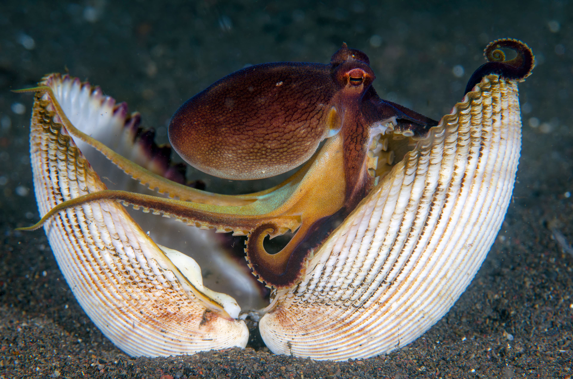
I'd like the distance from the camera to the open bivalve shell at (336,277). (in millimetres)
70
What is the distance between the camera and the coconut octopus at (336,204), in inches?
2.9
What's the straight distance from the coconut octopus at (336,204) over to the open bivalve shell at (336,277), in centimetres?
1.4
